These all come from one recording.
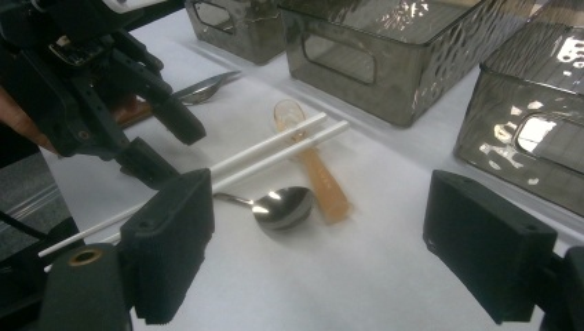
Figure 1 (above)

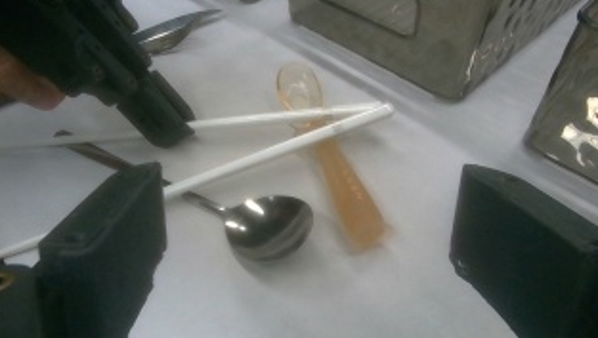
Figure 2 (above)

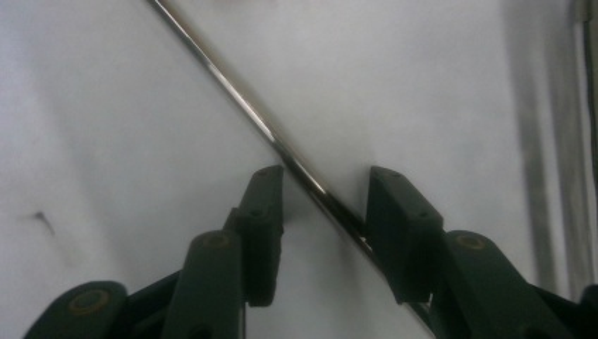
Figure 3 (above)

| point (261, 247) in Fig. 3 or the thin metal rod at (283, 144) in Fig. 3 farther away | the thin metal rod at (283, 144) in Fig. 3 |
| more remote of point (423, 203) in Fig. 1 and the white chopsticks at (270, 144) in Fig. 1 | the white chopsticks at (270, 144) in Fig. 1 |
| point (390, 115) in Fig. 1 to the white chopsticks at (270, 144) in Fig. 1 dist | 106 mm |
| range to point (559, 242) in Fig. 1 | 178 mm |
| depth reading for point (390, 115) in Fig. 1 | 256 mm |
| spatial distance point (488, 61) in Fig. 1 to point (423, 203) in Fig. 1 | 98 mm |
